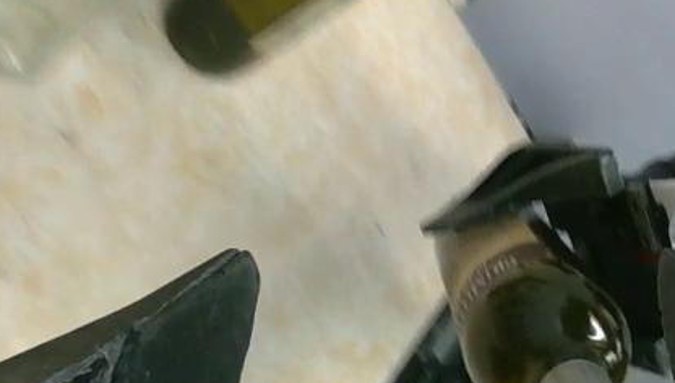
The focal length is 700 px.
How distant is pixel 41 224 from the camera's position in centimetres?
40.2

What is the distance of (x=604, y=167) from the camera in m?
0.322

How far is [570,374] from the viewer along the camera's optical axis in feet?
0.856

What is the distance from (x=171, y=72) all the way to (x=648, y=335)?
34.0cm

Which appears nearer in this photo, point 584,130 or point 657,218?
point 657,218

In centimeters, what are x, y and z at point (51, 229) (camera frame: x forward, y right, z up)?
(40.5, -15.1, -2.0)

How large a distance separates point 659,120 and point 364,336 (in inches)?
18.18

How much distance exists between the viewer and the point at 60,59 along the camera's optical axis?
17.25 inches

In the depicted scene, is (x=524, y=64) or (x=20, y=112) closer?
(x=20, y=112)

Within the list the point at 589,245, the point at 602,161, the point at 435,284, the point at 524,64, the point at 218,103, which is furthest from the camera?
the point at 524,64

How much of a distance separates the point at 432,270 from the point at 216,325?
1.590 ft

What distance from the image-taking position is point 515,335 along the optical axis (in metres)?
0.287

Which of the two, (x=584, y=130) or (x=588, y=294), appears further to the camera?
(x=584, y=130)

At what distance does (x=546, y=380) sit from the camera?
0.268 meters

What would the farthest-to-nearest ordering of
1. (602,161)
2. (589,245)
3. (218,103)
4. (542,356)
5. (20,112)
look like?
(218,103) → (20,112) → (589,245) → (602,161) → (542,356)

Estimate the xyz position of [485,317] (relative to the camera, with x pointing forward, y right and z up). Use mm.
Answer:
(299, 64, -54)

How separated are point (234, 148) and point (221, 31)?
82 millimetres

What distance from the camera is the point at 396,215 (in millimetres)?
593

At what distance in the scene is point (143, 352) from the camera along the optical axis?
0.337 feet

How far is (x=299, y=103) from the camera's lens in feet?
1.821

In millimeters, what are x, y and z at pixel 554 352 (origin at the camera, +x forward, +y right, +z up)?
(275, 87, -65)

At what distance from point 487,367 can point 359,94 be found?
1.155 feet

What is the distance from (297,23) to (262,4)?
0.024m
